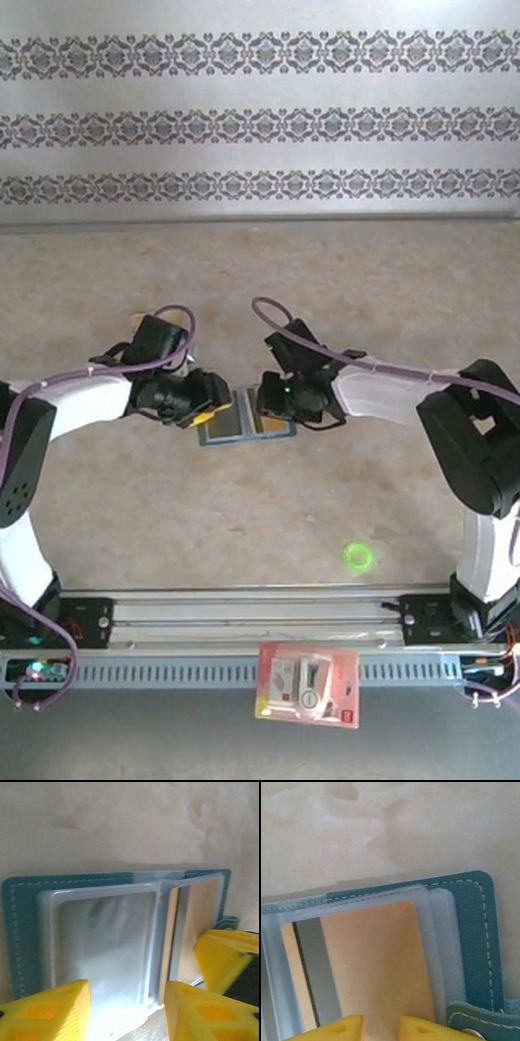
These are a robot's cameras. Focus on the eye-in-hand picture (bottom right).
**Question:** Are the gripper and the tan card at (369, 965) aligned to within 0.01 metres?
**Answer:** No.

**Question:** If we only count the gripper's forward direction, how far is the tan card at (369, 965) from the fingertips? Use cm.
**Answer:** ~0.9 centimetres.

